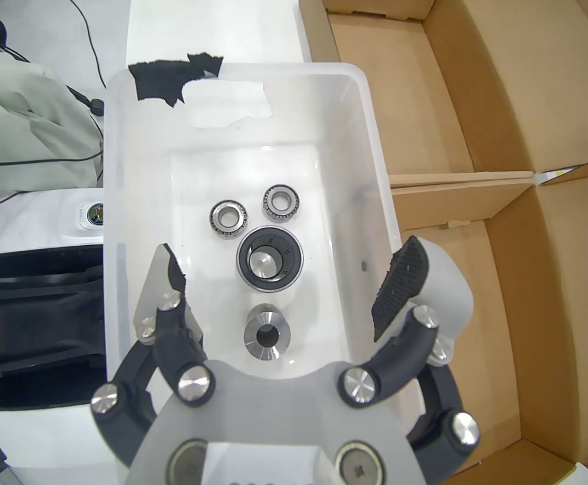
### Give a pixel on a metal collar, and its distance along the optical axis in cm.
268,331, 18 cm

